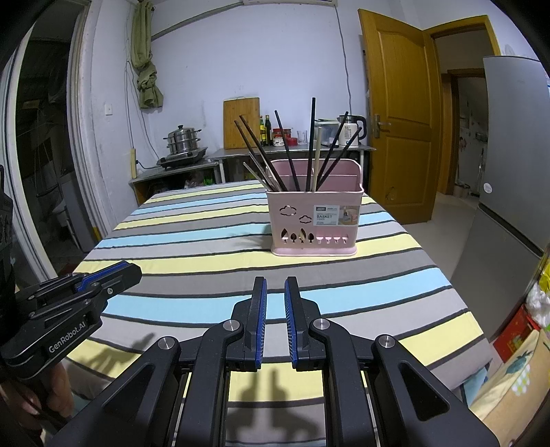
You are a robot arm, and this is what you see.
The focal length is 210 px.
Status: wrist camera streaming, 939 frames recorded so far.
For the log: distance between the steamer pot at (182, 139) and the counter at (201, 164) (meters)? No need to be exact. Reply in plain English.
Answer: I get 0.30m.
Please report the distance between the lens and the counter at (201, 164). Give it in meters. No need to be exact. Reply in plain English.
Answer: Depth: 1.28m.
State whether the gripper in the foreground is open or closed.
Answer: The gripper is open, with a gap between its two fingers.
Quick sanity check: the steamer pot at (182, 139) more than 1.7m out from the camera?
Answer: no
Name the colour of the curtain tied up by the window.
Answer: Green
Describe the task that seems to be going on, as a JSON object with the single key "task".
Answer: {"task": "handling the sticks in the container on the table"}
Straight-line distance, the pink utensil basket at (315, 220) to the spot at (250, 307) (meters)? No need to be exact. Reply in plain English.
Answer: Roughly 0.23m in a straight line.
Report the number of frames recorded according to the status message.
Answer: 939 frames
